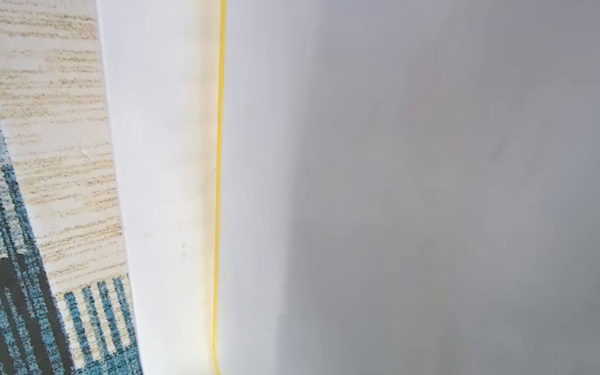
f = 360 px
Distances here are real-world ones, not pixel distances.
> Please give distance of the point at (144, 2) from the point at (181, 331). No need to be exact.
21 centimeters
> Pick the nearer of the point at (102, 267) and the point at (145, 240).
the point at (145, 240)
> What distance is the point at (222, 184) from the camera at? No need to be exact.
25 centimeters
> What's the z-distance of the point at (181, 331) from the camera? No need to be exact.
27 centimeters
> Report the depth value at the point at (144, 2). No need to be exact.
19 centimeters
> Could you estimate how far the point at (166, 216) is from the camera? No need to be exact.
24 centimeters
